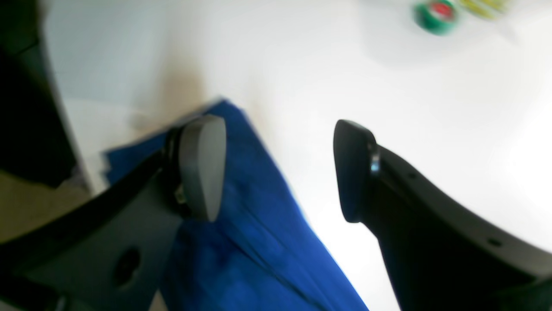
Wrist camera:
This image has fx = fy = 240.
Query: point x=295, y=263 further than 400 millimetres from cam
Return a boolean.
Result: false
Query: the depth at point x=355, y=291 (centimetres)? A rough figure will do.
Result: approx. 23 centimetres
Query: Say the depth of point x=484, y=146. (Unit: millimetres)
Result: approx. 287 millimetres
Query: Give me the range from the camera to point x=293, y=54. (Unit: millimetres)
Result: approx. 302 millimetres
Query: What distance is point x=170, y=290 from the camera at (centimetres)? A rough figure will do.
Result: approx. 22 centimetres
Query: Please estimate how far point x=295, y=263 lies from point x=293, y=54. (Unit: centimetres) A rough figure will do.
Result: approx. 25 centimetres
